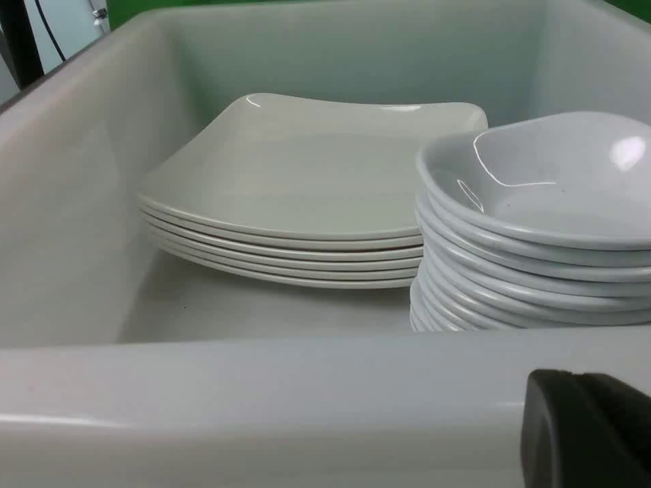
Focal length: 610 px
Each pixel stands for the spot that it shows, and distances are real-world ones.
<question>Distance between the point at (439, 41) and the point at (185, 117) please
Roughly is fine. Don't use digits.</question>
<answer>Twenty-four centimetres</answer>
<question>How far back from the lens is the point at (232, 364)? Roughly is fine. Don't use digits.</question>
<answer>Fifteen centimetres</answer>
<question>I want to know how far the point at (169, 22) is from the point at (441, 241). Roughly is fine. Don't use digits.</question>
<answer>Forty-one centimetres</answer>
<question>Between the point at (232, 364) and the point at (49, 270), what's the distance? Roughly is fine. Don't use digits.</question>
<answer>Twenty-one centimetres</answer>
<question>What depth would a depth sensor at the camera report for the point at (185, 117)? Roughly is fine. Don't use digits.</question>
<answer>Fifty-six centimetres</answer>
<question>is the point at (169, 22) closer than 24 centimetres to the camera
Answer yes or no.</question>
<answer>No</answer>
